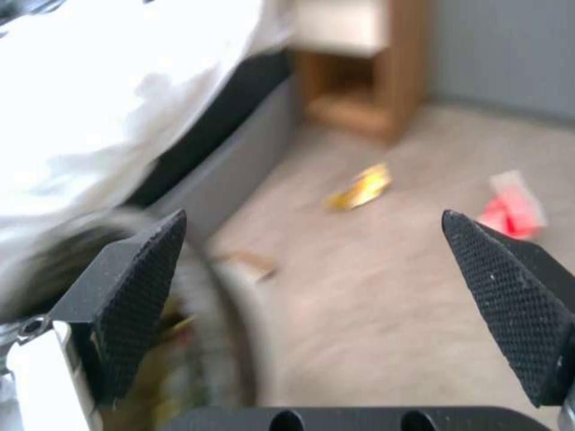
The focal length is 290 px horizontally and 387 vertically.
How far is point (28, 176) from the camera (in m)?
0.614
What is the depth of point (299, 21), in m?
1.067
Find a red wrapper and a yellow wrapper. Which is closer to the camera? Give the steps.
Red wrapper: pixel (513, 207), depth ≈ 74.7 cm
Yellow wrapper: pixel (360, 188), depth ≈ 97.7 cm
Depths: 74.7 < 97.7
Closer to the camera: red wrapper
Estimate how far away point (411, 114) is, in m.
1.212
